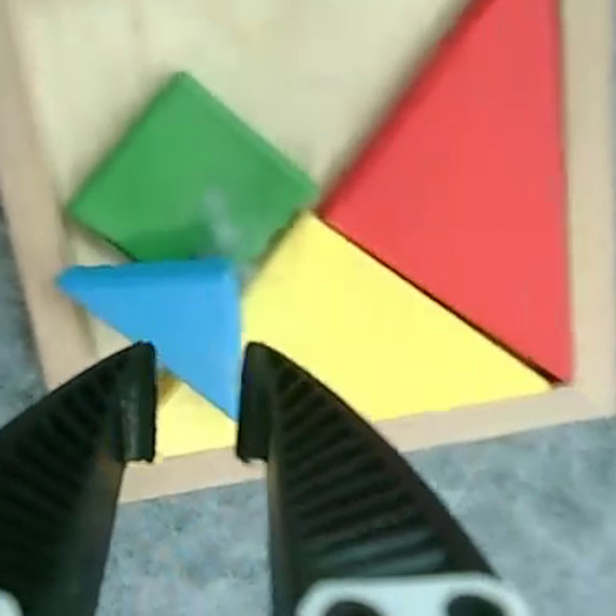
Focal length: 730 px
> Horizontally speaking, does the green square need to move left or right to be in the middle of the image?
right
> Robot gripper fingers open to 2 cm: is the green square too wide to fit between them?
yep
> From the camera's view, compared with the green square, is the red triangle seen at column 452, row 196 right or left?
right
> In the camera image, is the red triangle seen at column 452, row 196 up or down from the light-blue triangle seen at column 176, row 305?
up
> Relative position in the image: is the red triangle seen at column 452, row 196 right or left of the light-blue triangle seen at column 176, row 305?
right
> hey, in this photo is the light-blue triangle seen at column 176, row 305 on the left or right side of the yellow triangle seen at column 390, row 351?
left
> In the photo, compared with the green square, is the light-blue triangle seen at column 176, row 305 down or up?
down
